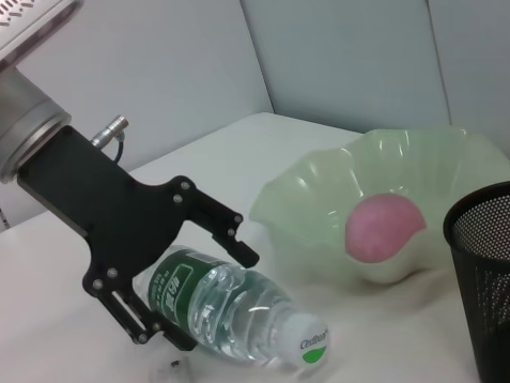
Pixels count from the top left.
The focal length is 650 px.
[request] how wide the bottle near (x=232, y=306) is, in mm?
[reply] About 62 mm across.
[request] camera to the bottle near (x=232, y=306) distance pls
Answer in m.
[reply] 0.443 m, roughly.
